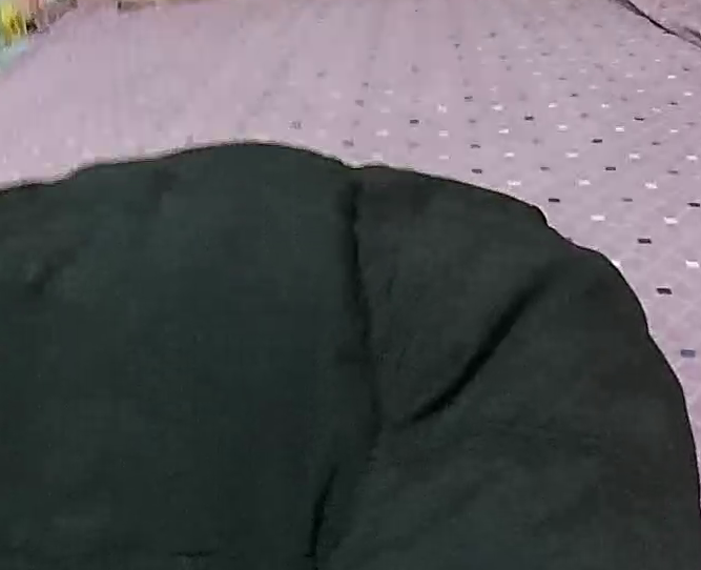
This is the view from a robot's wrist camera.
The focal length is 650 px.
- more distant: the surface at (93, 347) or the surface at (38, 247): the surface at (38, 247)
- the surface at (627, 484) depth estimate: 12.5cm
- the surface at (120, 432) z distance from camera: 18.1cm
